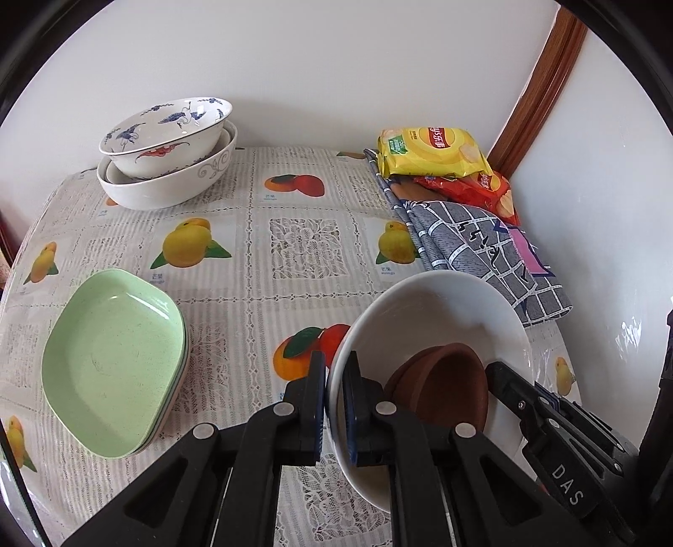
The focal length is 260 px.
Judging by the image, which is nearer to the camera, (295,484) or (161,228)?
(295,484)

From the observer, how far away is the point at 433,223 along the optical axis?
281 mm

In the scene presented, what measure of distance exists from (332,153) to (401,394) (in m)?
0.425

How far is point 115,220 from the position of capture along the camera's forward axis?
238 millimetres

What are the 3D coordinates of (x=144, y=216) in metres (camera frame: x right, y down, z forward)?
(-0.239, -0.097, 0.254)

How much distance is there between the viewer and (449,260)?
0.265 m

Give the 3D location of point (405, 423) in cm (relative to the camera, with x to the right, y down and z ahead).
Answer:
(2.3, 4.0, 7.0)

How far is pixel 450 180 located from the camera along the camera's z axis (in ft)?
1.223

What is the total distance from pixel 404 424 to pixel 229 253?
0.778 ft

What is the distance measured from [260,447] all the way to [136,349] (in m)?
0.181

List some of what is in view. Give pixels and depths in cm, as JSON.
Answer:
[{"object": "bench", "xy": [303, 244], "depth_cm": 28.0}, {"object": "green plates", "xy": [114, 362], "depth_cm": 15.6}, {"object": "patterned bowls", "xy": [168, 156], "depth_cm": 20.4}]

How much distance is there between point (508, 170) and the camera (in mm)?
483

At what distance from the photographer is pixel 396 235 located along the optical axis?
1.037 ft

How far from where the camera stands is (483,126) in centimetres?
42.9

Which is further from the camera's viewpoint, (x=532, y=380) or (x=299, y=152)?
(x=299, y=152)

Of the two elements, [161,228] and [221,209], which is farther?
[221,209]

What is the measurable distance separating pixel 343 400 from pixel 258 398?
0.123 m

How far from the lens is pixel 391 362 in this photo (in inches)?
5.39
